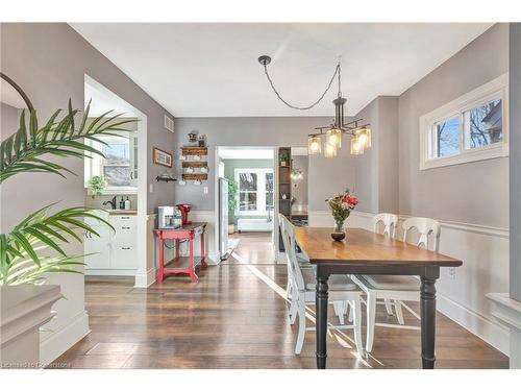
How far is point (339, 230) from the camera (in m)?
2.232
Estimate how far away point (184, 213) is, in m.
4.109
